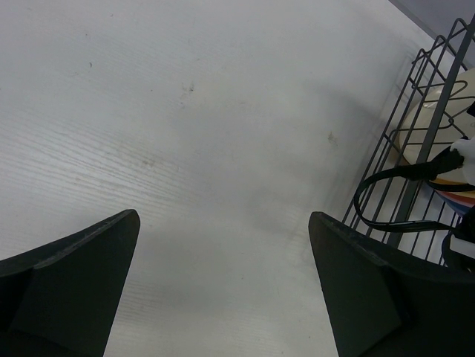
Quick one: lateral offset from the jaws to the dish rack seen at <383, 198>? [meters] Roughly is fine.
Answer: 0.21 m right
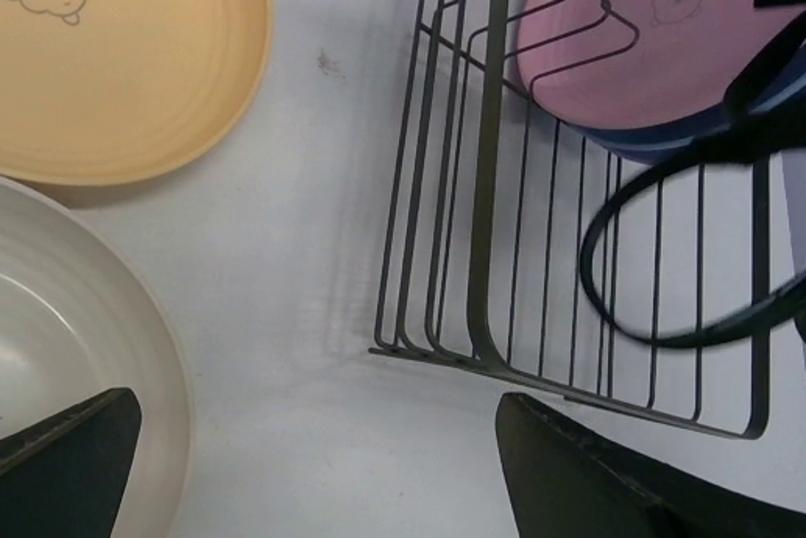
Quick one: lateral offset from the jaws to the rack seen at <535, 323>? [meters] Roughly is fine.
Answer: 0.14 m right
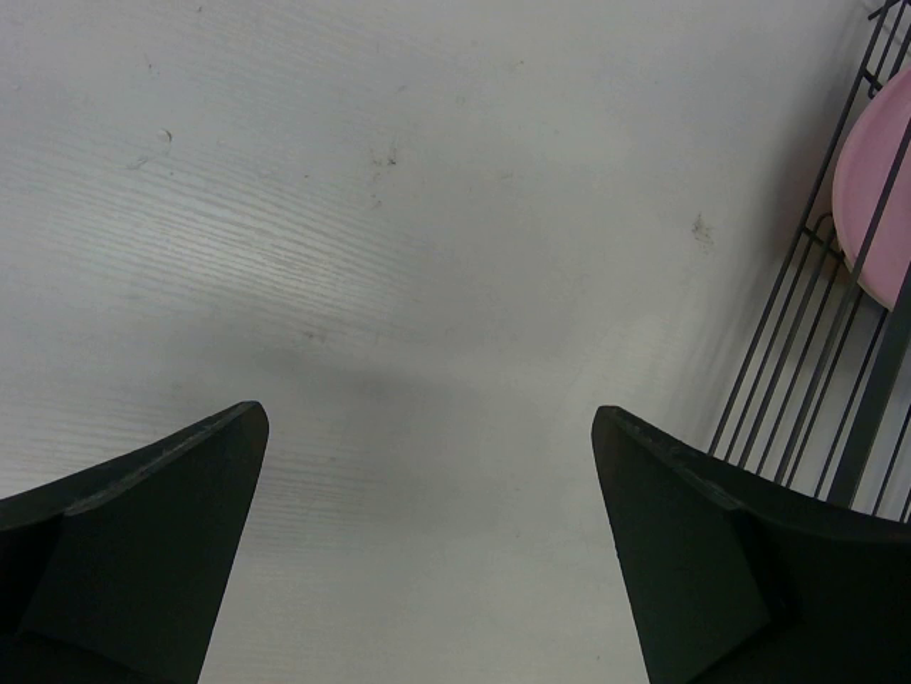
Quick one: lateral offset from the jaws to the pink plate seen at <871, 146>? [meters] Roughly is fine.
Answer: 0.26 m right
